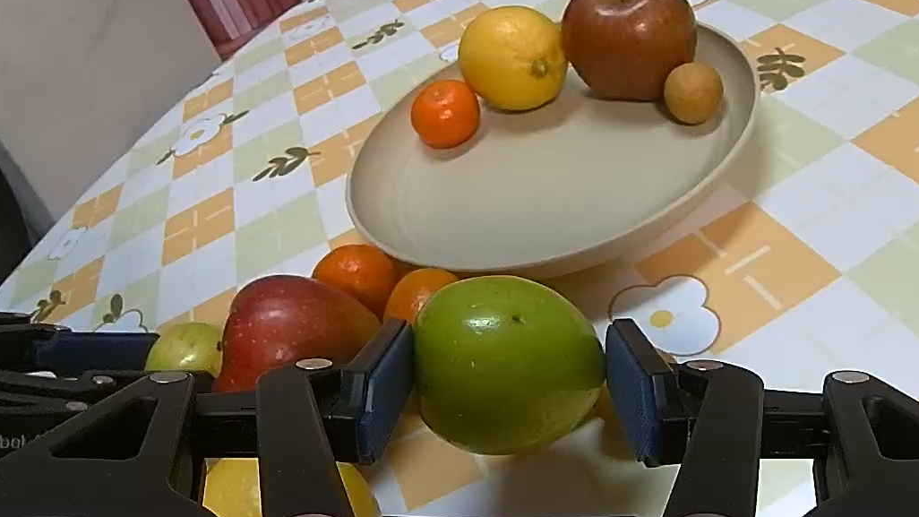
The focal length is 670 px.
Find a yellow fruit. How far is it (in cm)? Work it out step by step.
Pixel: (508, 55)
Opposite edges: (501, 6), (521, 110)
Size in the image = √((521 - 501)² + (110 - 6)²) = 106 px
Actual size ≈ 5.5 cm
Depth = focal length × actual size / size in the image = 670 × 5.5 / 106 = 34.8 cm
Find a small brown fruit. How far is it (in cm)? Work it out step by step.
Pixel: (692, 88)
Opposite edges: (693, 62), (693, 124)
Size in the image = 124 - 62 = 62 px
Actual size ≈ 2.8 cm
Depth = focal length × actual size / size in the image = 670 × 2.8 / 62 = 30.3 cm
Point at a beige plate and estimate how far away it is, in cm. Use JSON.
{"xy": [553, 188], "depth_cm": 29.8}
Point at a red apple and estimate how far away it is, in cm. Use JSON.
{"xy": [279, 318], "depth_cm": 19.5}
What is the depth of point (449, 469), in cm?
20.5
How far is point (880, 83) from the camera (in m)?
0.283
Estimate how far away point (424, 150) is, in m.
0.354
